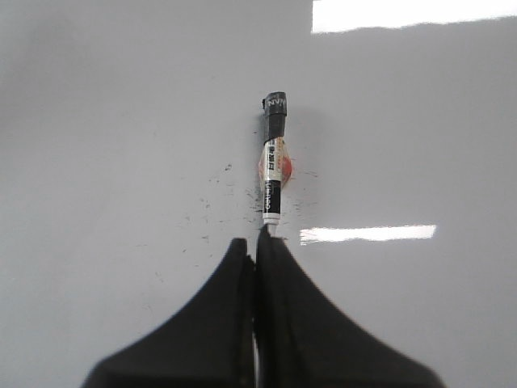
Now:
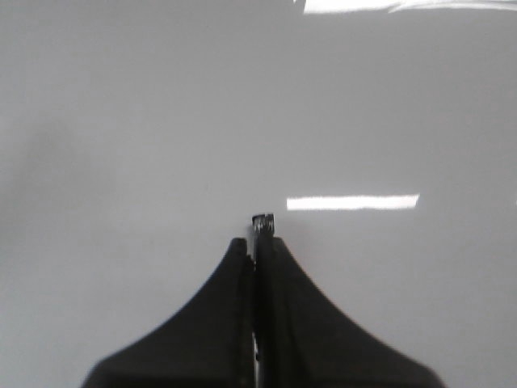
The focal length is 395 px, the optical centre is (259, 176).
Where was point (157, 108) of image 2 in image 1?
out of view
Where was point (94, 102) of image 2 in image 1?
out of view
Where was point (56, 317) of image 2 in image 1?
[51, 209]
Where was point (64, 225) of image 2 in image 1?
[63, 115]
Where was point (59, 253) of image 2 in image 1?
[57, 143]
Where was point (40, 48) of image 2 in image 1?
out of view
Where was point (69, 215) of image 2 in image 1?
[69, 104]
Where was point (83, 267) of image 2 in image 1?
[82, 156]
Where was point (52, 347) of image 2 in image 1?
[43, 241]
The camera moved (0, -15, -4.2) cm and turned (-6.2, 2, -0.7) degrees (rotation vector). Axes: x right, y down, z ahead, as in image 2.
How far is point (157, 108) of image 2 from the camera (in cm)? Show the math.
In image 1: out of view, so can't triangulate
Depth ≈ 41.7 cm
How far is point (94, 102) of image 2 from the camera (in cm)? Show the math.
In image 1: out of view, so can't triangulate
Depth ≈ 41.7 cm
